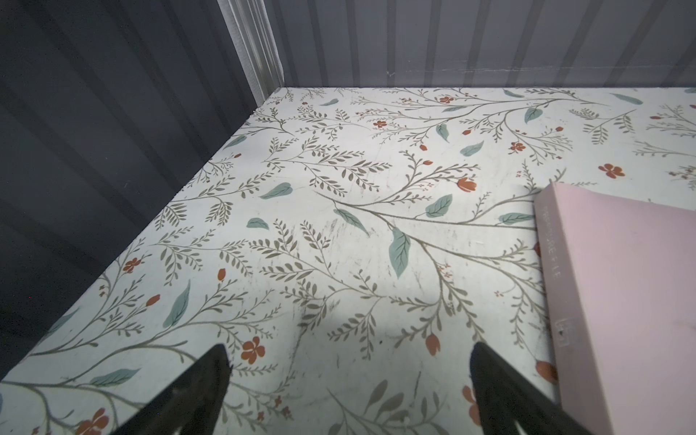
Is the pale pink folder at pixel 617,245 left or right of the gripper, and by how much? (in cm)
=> Right by 16.1 cm
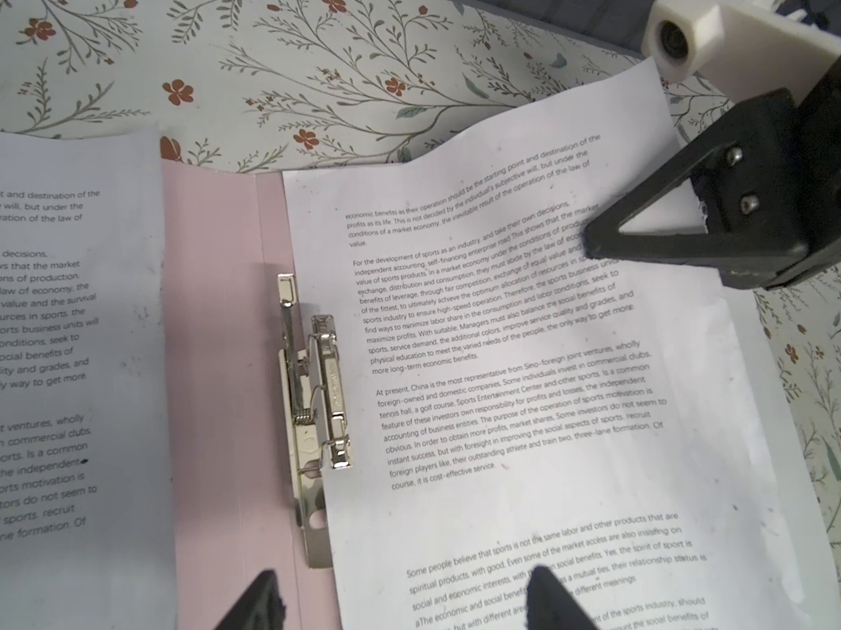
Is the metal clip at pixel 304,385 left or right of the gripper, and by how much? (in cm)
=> Left by 4.5 cm
